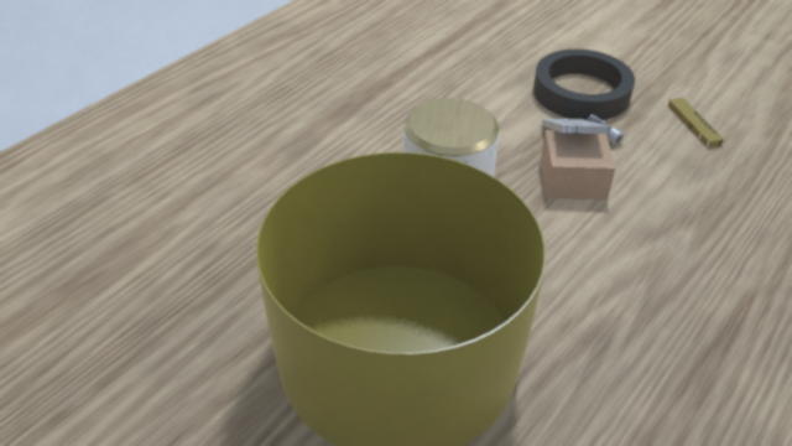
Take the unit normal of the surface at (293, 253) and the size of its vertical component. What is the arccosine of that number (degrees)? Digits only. 88
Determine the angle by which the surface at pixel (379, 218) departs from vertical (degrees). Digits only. 2
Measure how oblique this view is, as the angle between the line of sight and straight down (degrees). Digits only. 48
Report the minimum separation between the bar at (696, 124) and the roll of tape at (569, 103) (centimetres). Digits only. 3.8
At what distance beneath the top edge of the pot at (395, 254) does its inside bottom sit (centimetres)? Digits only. 11.2
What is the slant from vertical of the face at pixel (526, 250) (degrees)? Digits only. 1
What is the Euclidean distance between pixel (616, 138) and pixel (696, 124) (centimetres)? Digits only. 8.9
